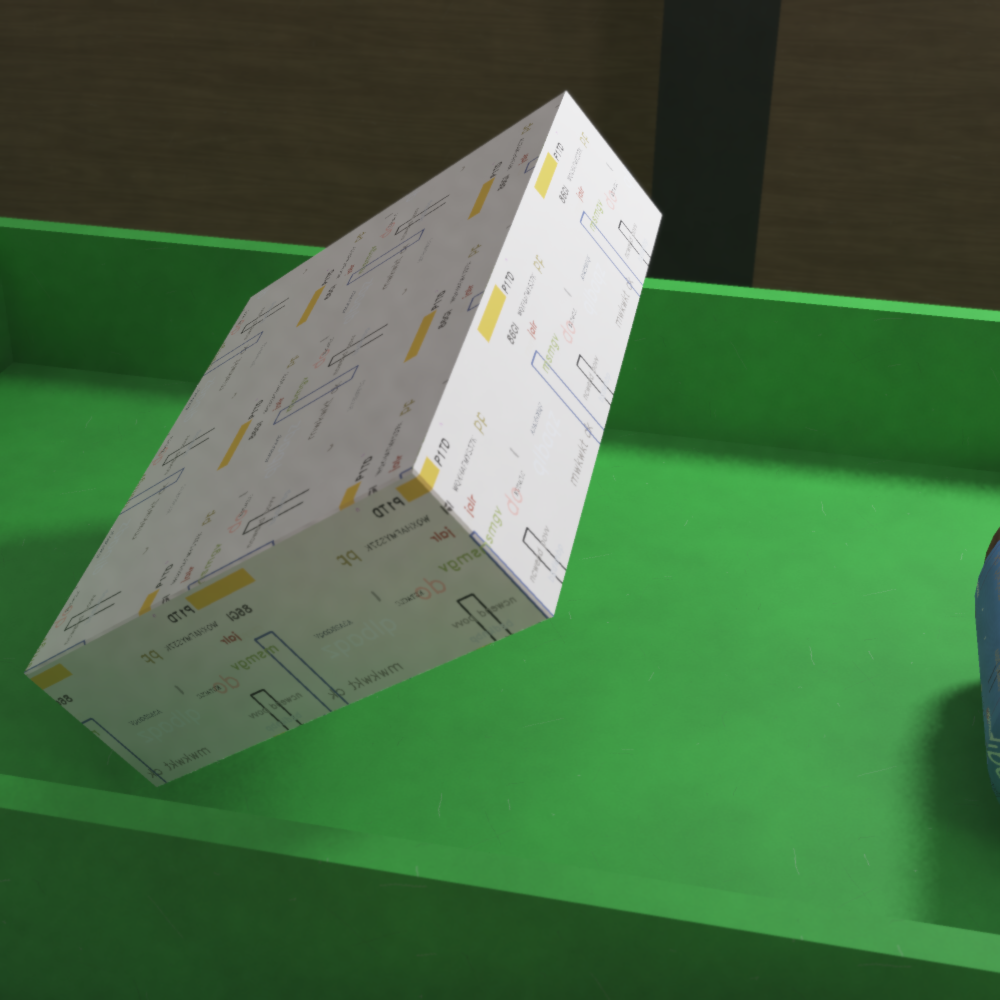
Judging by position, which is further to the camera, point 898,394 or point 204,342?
point 204,342

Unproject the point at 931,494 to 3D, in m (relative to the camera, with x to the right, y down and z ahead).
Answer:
(0.189, -0.002, 0.696)

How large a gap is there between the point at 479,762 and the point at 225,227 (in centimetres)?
257.4

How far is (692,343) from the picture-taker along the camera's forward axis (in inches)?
28.24

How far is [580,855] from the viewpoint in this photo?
491 millimetres

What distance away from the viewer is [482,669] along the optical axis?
57.6 centimetres

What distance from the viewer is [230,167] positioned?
292.1 centimetres

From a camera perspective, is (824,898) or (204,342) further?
(204,342)

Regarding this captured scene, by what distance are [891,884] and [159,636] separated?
0.232 meters

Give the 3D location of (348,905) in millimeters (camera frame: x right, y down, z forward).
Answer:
(-37, 99, 388)

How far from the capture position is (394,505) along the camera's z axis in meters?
0.402

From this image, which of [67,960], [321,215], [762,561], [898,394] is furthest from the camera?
[321,215]

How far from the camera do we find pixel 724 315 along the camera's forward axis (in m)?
0.707

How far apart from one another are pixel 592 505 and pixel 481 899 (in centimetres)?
32.2

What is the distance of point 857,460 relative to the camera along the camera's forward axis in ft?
2.372

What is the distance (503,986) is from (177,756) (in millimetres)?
147

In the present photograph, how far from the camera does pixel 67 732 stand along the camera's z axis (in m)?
0.540
